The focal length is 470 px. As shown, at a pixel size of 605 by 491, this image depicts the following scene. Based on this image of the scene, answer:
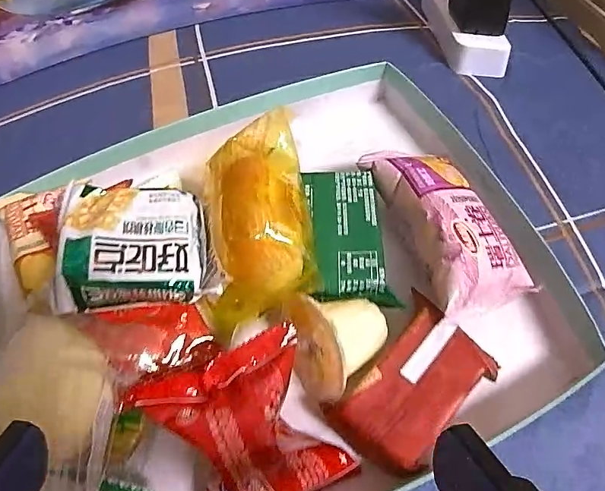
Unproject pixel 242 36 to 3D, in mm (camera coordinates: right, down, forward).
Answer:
(-47, -185, 378)

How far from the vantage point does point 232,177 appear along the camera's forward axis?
213mm

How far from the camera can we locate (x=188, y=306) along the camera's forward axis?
195mm

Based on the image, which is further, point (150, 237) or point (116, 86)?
point (116, 86)

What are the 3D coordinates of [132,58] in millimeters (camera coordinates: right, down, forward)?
(-144, -170, 371)

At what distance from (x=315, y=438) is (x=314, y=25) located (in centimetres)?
33.9

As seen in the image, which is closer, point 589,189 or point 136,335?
point 136,335

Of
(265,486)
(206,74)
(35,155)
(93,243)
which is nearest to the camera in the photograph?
(265,486)

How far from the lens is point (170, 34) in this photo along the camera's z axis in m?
0.389

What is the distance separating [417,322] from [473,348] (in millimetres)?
28

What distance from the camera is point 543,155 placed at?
0.967ft

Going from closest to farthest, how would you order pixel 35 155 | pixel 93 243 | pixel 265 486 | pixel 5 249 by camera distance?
pixel 265 486 < pixel 93 243 < pixel 5 249 < pixel 35 155

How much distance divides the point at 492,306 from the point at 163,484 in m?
0.175

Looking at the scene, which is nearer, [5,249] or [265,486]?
[265,486]

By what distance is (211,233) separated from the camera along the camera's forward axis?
0.672 feet

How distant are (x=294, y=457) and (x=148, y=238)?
108mm

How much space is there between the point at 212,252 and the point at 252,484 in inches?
3.88

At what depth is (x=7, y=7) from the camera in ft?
1.060

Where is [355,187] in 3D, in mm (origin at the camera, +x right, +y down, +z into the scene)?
(28, -30, 241)

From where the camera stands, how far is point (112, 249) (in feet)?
0.605

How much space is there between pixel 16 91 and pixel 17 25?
0.066 metres

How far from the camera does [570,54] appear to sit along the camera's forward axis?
37.1cm

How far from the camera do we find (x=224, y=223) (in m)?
0.200
